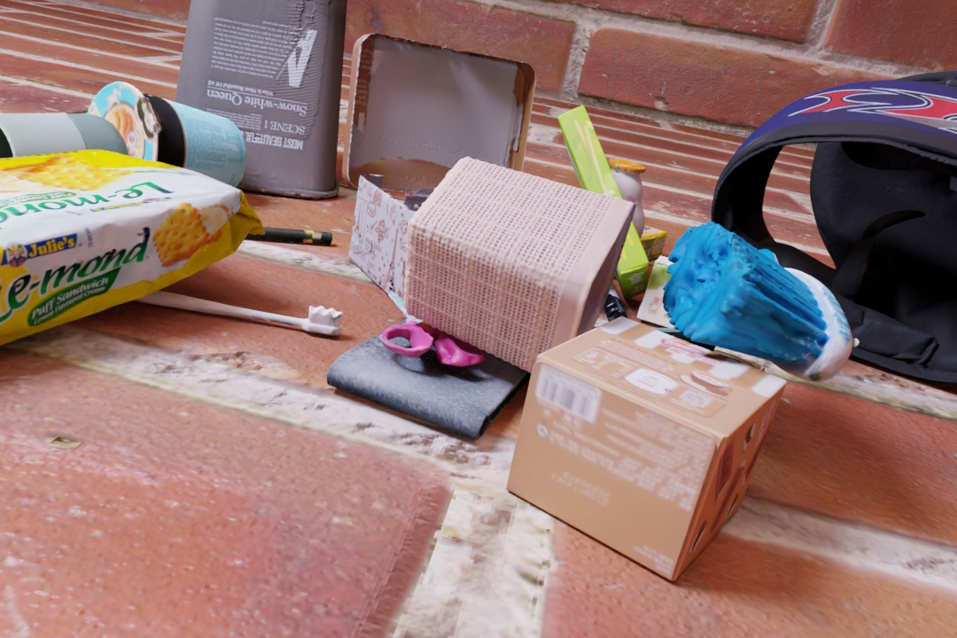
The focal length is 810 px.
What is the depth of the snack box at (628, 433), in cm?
40.2
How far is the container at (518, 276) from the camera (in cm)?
48.5
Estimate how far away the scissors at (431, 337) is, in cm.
53.8
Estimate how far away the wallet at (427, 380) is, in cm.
50.4
